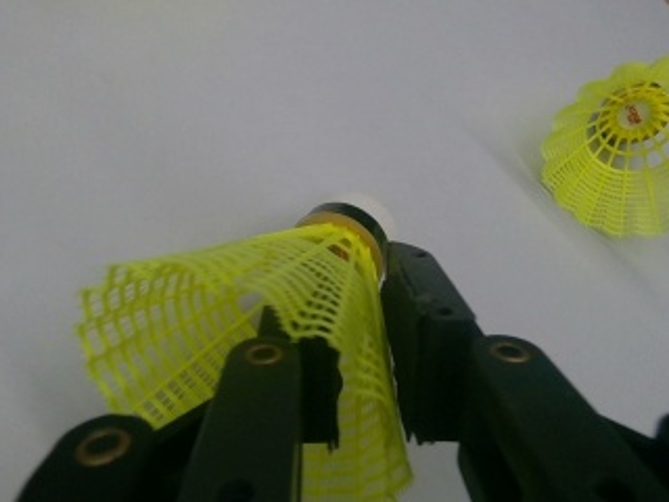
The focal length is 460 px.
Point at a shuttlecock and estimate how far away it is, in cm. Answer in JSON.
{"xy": [651, 149], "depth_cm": 19.5}
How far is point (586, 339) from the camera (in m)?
0.161
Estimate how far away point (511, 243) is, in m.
0.169
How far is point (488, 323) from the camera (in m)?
0.150
